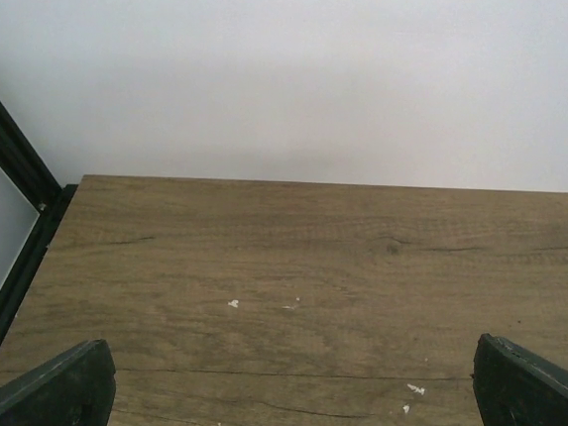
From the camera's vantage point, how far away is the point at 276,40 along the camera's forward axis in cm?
33.7

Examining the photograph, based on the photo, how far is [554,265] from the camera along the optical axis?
1.335ft

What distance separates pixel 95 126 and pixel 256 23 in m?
0.220

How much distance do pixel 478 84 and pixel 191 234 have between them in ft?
1.078

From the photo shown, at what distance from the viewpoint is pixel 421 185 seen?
0.476 meters

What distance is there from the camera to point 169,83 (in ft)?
1.246

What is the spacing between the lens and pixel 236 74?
36.8 centimetres

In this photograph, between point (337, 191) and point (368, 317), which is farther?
point (337, 191)

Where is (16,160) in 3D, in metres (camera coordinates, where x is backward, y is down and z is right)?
(-0.443, -0.059, -0.304)

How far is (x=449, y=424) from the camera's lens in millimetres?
315

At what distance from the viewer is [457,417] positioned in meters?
0.318

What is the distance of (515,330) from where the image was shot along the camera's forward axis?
1.193 ft

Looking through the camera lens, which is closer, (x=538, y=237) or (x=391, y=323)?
(x=391, y=323)

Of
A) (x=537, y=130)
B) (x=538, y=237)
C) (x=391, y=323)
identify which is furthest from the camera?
(x=538, y=237)

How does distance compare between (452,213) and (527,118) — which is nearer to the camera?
(527,118)

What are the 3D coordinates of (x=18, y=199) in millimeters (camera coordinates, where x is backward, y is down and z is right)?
(-475, -16, -324)

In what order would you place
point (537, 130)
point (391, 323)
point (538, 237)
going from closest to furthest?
point (391, 323), point (537, 130), point (538, 237)

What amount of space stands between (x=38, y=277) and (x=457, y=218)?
464mm

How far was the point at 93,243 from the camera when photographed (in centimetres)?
43.0

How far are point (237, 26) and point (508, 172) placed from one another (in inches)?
13.55

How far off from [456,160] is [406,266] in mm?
137

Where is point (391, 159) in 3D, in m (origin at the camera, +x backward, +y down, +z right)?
(-0.444, -0.062, 0.123)

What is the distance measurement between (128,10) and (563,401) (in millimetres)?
372
